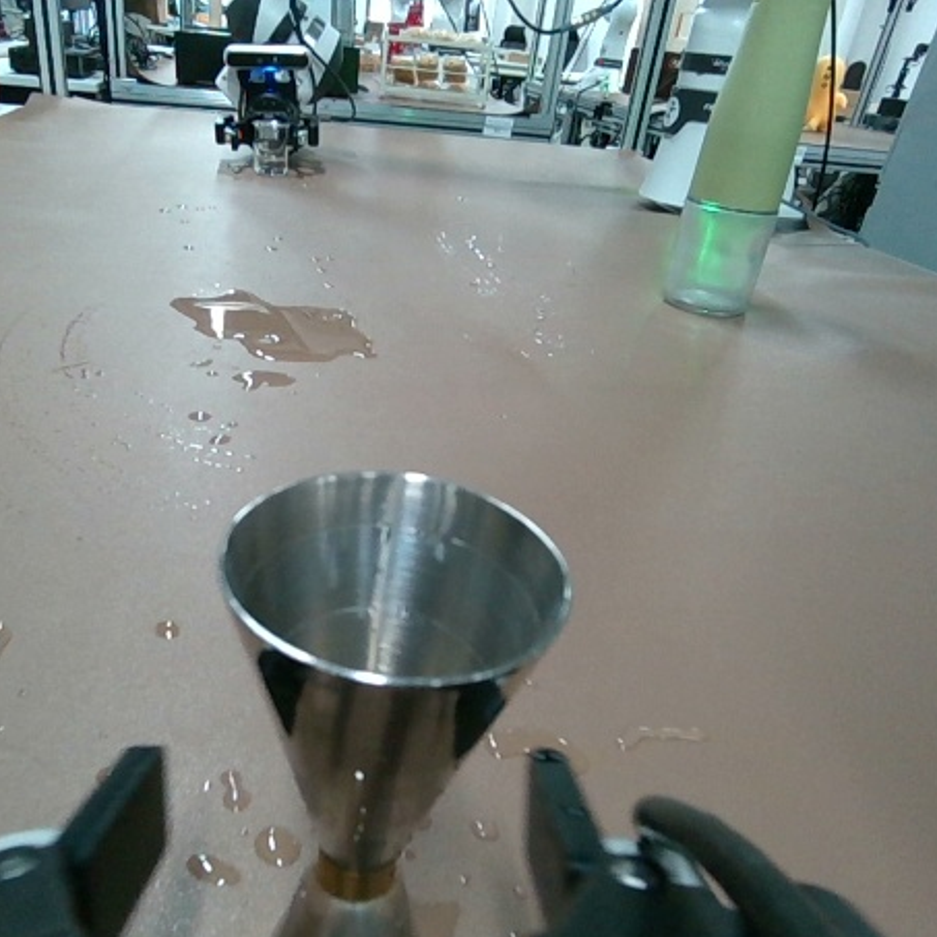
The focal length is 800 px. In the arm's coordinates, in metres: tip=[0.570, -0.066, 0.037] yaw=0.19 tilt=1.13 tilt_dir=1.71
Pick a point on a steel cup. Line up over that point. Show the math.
Steel cup: pixel (394, 660)
Spot straight below the gripper: (345, 806)
Offset right in the picture: about 0.007 m
Offset up in the picture: about -0.011 m, after correcting for the viewing angle (in raw pixels, the point is above the landing spot)
Picture right, in the arm's axes = (cos(yaw), sin(yaw)) = (cos(0.19), sin(0.19)) = (0.982, 0.189)
Picture up, in the arm's axes = (-sin(yaw), cos(yaw)) = (-0.189, 0.982)
Move = offset right * picture right + offset up * picture up = 0.007 * (0.982, 0.189) + (-0.011) * (-0.189, 0.982) = (0.009, -0.009) m
New position = tip + move = (0.570, -0.066) + (0.009, -0.009) = (0.579, -0.075) m
Length of the move = sqrt(0.009^2 + (-0.009)^2) = 0.013 m
Already lined up (within 0.02 m)? 0.013 < 0.02, so yes
